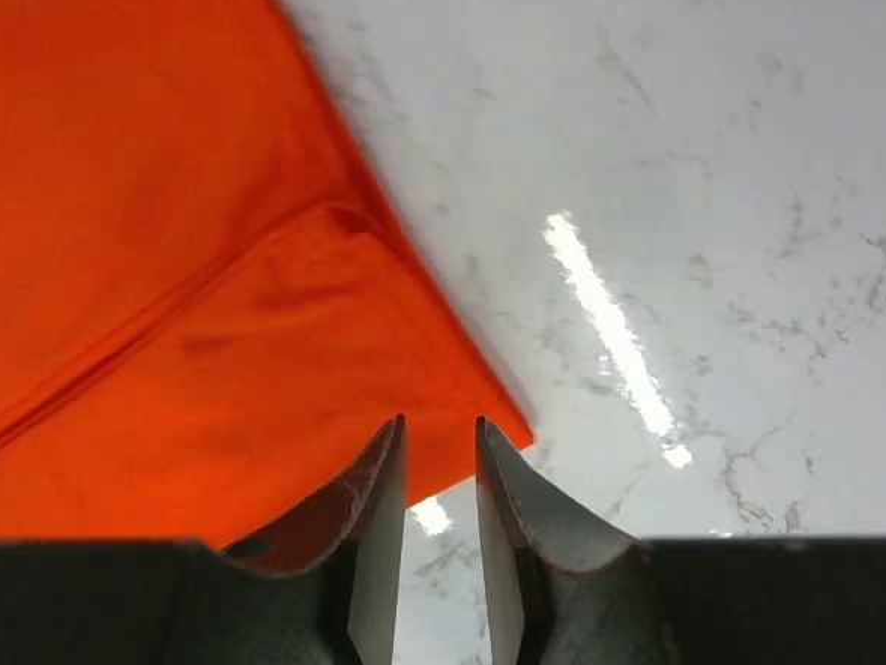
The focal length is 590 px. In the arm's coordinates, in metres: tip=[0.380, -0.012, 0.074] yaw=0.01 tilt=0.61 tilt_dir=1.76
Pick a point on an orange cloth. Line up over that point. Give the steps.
Orange cloth: at (206, 306)
Spot straight below the gripper: (458, 375)
Offset right in the picture ≈ -0.083 m
Offset up in the picture ≈ 0.024 m
Picture right, in the arm's axes = (cos(yaw), sin(yaw)) = (cos(0.01), sin(0.01)) = (1.000, 0.010)
Picture up, in the arm's axes = (-sin(yaw), cos(yaw)) = (-0.010, 1.000)
Move = offset right × picture right + offset up × picture up = -0.083 × (1.000, 0.010) + 0.024 × (-0.010, 1.000) = (-0.083, 0.023) m
Target = tip + move = (0.380, -0.012) + (-0.083, 0.023) = (0.297, 0.011) m
Length of the move = √((-0.083)² + 0.023²) = 0.086 m
Lined up before moving (within 0.02 m)? 0.086 ≥ 0.02, so no
